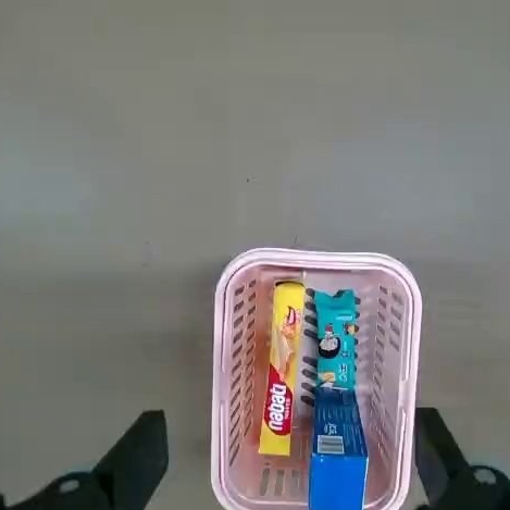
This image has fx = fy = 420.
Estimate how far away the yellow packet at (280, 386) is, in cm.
47.8
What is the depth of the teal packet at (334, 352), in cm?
53.4
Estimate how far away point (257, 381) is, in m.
0.555
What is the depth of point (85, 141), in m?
0.540
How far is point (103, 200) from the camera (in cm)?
54.6
